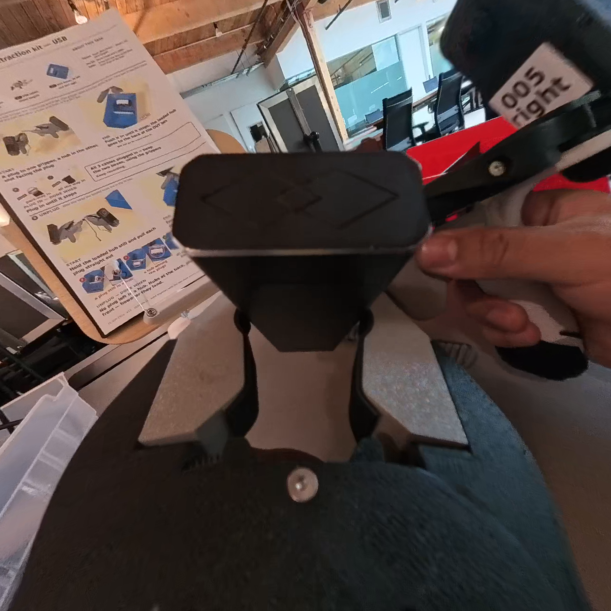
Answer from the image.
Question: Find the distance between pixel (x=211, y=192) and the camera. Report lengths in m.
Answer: 0.052

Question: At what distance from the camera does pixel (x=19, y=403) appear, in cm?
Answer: 24.0

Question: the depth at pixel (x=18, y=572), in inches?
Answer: 5.9

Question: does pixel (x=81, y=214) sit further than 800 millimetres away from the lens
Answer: nope

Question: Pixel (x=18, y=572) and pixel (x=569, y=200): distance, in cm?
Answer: 36.1

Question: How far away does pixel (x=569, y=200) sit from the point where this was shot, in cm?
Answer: 12.1

